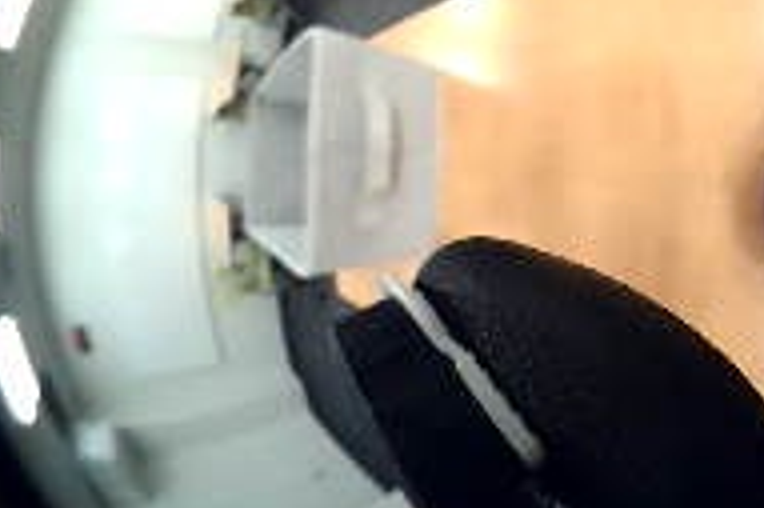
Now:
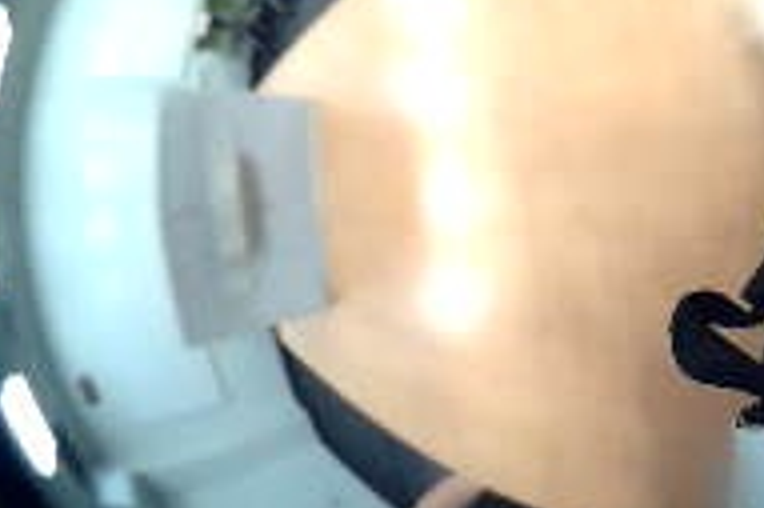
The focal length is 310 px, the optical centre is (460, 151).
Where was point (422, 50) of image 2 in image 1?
[567, 43]
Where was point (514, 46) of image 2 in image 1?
[644, 52]
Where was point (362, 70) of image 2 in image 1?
[502, 49]
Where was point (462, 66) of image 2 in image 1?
[602, 60]
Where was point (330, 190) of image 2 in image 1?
[453, 144]
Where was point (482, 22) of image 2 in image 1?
[620, 32]
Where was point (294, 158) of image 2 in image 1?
[427, 114]
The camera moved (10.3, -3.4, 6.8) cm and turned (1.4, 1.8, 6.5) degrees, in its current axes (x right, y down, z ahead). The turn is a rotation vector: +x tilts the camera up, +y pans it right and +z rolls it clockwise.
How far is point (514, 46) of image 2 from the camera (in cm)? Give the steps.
In image 1: (644, 52)
Lens distortion: too large to triangulate
Estimated depth ≈ 16.1 cm
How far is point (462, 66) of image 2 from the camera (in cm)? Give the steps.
In image 1: (602, 60)
Lens distortion: too large to triangulate
Estimated depth ≈ 18.2 cm
